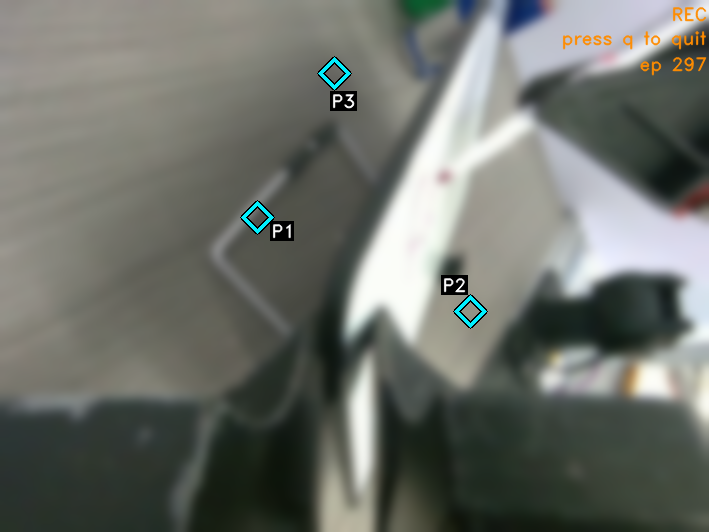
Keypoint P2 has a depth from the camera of 43.9 cm.
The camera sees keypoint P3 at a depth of 34.6 cm.
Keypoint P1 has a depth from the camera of 26.8 cm.
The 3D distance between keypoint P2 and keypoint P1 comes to 25.7 cm.
